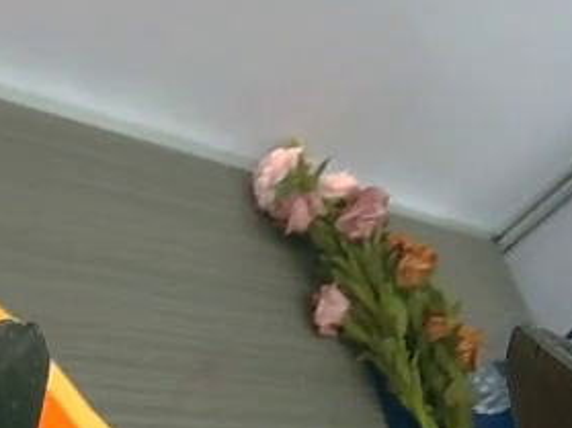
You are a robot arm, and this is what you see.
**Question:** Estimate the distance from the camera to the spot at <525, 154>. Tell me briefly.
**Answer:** Its depth is about 105.2 cm.

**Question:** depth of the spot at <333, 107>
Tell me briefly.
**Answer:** Close to 90.3 cm.

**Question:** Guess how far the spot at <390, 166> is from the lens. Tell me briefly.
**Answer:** I'd say 100.4 cm.

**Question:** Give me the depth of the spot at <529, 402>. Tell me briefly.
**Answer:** The depth is 13.8 cm.

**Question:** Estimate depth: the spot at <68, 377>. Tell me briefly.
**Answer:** The depth is 59.2 cm.

